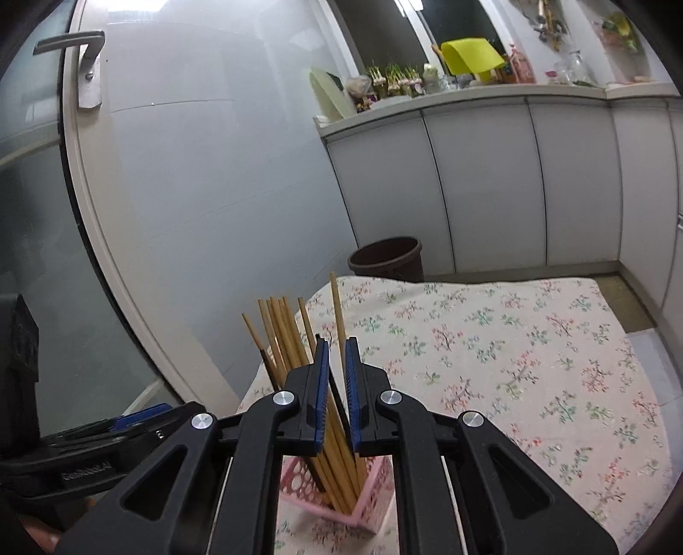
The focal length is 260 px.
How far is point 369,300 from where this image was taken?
1.700 feet

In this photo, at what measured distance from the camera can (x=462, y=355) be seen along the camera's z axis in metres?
0.341

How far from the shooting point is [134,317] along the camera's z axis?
0.256 m

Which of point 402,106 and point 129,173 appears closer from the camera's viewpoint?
point 129,173

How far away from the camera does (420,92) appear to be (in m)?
1.123

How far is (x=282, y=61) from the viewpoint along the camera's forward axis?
2.364 ft

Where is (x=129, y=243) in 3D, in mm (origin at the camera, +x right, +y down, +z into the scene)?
(-262, -50, 255)

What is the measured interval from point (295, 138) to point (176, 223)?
0.532 m

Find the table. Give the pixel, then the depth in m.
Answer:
[512, 350], 0.307 m

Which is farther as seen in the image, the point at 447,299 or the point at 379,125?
the point at 379,125

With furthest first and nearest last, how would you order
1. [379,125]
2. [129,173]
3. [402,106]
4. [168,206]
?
[379,125]
[402,106]
[168,206]
[129,173]

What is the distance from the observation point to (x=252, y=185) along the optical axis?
623 millimetres

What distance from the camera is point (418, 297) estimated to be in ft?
1.651

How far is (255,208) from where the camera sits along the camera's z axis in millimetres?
633

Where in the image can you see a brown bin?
(386,258)

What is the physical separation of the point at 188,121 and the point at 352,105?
1082 millimetres

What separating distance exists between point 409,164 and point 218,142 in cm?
65.1

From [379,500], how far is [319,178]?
93.9 centimetres

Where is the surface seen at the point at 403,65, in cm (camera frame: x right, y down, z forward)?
(38.7, -126.2, 110.0)
